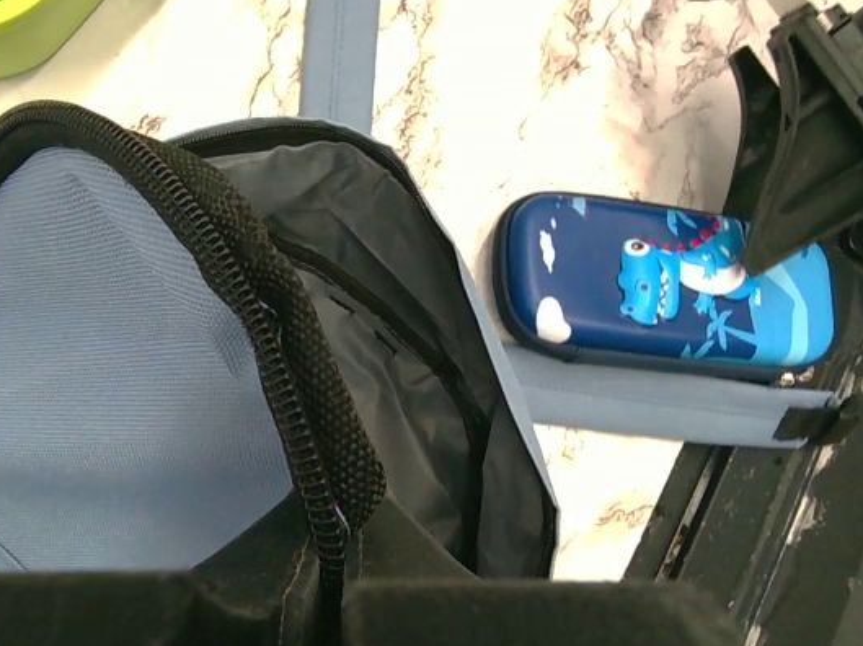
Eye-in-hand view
Query: Would you mind estimating how wide the case located at (610, 281) is in centimeters? Round it. Reply in plain English.
Result: Measured across, the case located at (610, 281) comes to 10 centimeters.
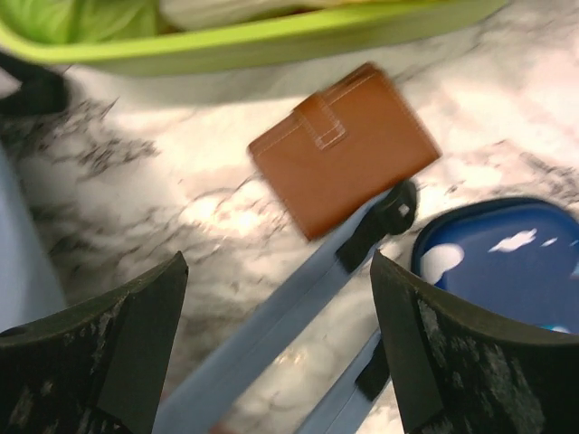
Query: Would you mind estimating how wide the brown wallet is in centimeters? Round it. Reply in plain English.
Result: Measured across, the brown wallet comes to 10 centimeters.
